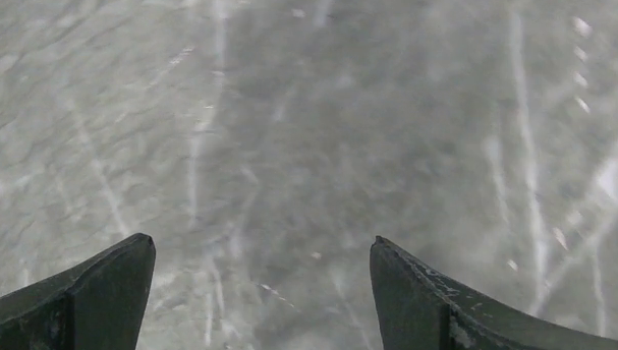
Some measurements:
Question: What's the as-the-crow-flies distance from point (171,36) to point (50,334)?
[A] 6.1 inches [B] 3.6 inches
Answer: A

Question: What distance separates point (114,37) from point (386,165)?
[A] 18.6 inches [B] 34.1 inches [C] 10.2 inches [D] 5.5 inches
Answer: D

Question: How far does point (141,167) lie from the point of view of this shot?
[A] 2.4 inches [B] 14.6 inches [C] 4.3 inches [D] 7.9 inches
Answer: D

Question: Depth-wise, which is further back, point (50,334) or point (114,37)?
[A] point (50,334) [B] point (114,37)
Answer: B

Question: Give me the range from the camera to point (423,227).
[A] 4.9 inches [B] 7.2 inches [C] 2.2 inches [D] 3.3 inches
Answer: B

Question: What's the distance between point (141,167) and point (261,208)?
[A] 2.4 inches [B] 1.1 inches [C] 1.6 inches
Answer: A

